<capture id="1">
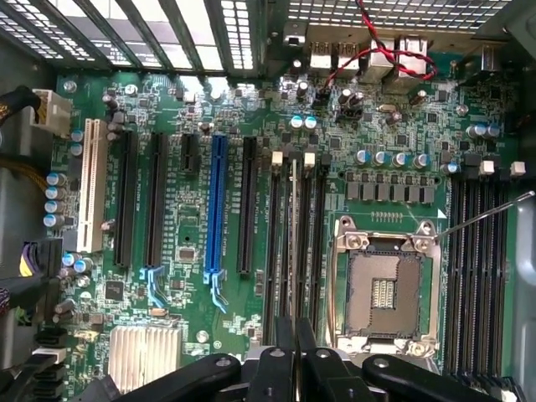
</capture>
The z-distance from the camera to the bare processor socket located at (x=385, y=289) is two hundred twenty-five millimetres.
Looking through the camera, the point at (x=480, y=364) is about two hundred twenty millimetres away.
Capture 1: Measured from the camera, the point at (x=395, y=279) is two hundred twenty-four millimetres away.
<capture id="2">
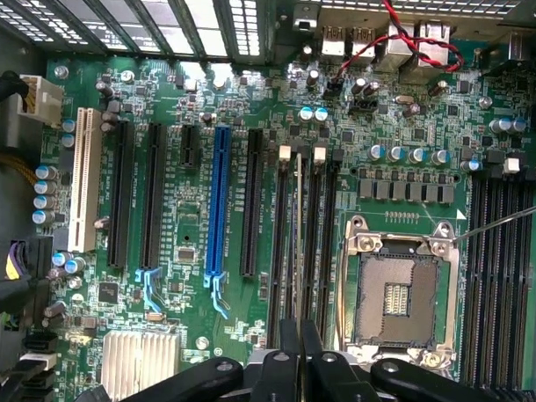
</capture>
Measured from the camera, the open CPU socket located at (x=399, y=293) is two hundred twenty millimetres away.
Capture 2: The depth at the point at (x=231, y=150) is two hundred twenty-one millimetres.
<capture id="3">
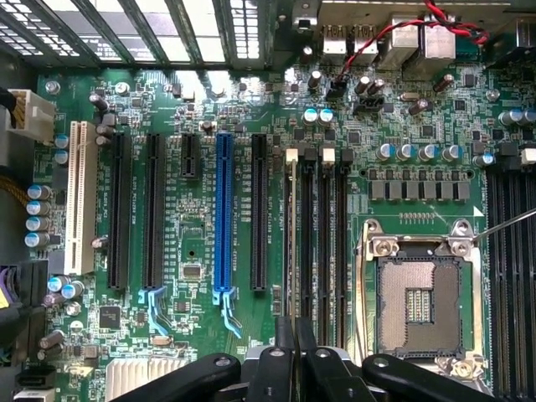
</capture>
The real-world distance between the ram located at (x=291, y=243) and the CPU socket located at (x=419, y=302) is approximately eighty-five millimetres.
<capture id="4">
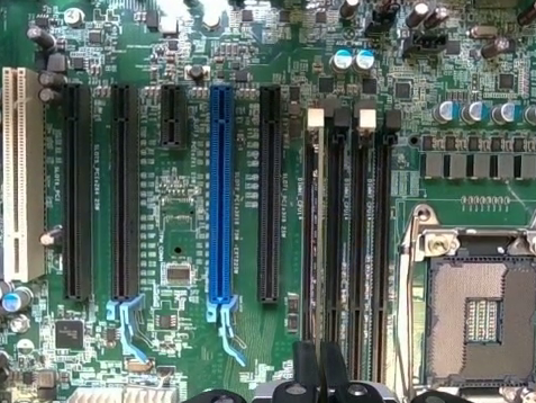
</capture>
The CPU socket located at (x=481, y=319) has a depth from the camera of one hundred ninety-six millimetres.
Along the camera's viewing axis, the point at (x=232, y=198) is one hundred ninety-four millimetres out.
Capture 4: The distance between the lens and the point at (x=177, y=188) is one hundred ninety-four millimetres.
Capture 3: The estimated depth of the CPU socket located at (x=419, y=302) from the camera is one hundred ninety-six millimetres.
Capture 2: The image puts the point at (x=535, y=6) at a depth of one hundred seventy-two millimetres.
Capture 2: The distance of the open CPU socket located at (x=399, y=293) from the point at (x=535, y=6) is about one hundred seventy-three millimetres.
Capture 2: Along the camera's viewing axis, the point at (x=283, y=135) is two hundred twenty-one millimetres out.
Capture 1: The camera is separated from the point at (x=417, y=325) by two hundred twenty-three millimetres.
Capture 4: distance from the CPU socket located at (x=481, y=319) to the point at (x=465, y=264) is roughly twenty-seven millimetres
